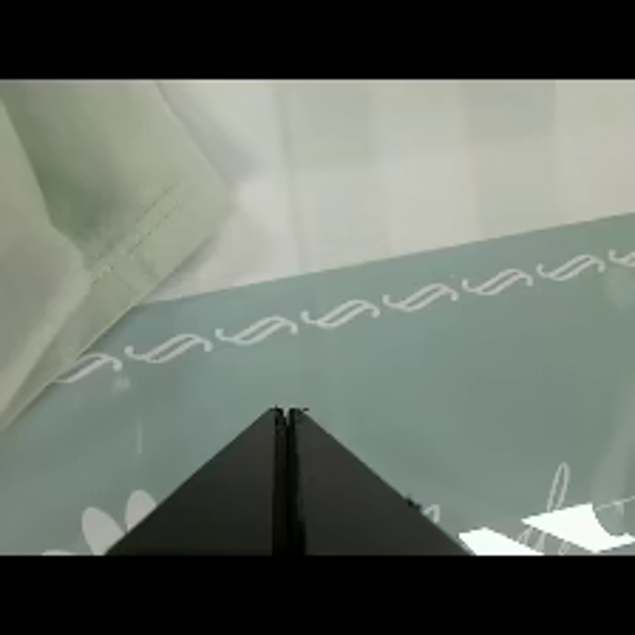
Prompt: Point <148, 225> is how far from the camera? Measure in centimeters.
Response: It's roughly 25.0cm from the lens.

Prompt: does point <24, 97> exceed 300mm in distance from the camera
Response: no

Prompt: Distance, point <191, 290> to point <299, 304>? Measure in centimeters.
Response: Roughly 4.2cm.

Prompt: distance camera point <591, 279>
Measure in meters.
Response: That's 0.296m.

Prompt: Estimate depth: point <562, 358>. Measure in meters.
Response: Maybe 0.299m.

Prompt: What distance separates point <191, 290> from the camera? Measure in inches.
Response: Close to 10.2in.

